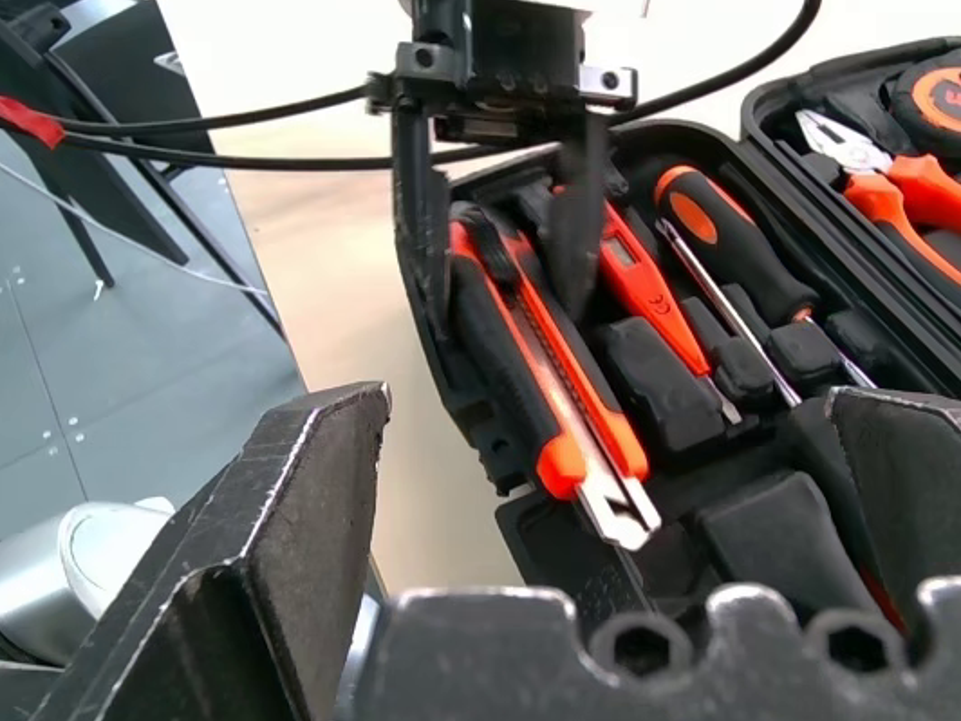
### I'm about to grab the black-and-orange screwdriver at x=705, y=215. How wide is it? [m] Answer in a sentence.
The black-and-orange screwdriver at x=705, y=215 is approximately 0.02 m in width.

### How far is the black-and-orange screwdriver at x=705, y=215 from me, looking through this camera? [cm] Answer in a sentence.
Measured from the camera, the black-and-orange screwdriver at x=705, y=215 is 26 cm away.

